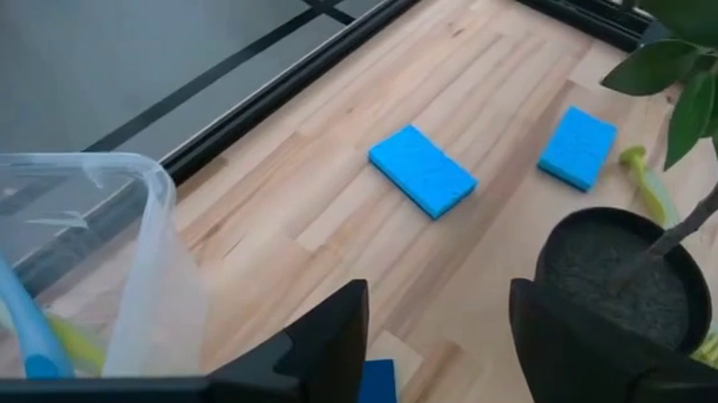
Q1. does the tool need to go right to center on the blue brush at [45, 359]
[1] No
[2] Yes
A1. 1

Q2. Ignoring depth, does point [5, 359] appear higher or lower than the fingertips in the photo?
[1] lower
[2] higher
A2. 1

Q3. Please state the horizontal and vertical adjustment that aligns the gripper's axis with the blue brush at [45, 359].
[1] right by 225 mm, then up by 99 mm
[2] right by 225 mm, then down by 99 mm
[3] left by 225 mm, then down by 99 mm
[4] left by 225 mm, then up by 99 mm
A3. 3

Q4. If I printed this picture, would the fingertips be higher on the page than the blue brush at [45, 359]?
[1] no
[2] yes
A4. 2

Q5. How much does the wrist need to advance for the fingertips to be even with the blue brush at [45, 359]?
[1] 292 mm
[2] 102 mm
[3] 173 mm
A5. 2

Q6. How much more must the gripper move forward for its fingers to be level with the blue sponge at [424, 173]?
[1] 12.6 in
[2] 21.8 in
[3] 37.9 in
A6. 1

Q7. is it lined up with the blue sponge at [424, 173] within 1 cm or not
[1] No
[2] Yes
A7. 1

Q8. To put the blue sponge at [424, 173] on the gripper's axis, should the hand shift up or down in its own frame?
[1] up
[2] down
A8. 2

